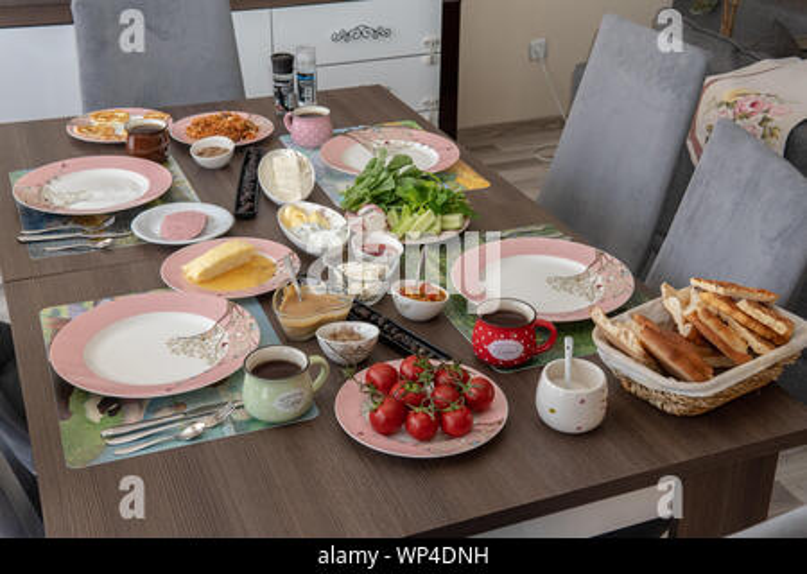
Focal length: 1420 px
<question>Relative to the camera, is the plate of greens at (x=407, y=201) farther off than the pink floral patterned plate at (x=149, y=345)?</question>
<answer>Yep</answer>
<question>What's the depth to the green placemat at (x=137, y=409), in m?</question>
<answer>Approximately 1.76 m</answer>
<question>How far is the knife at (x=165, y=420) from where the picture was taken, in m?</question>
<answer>Approximately 1.74 m</answer>
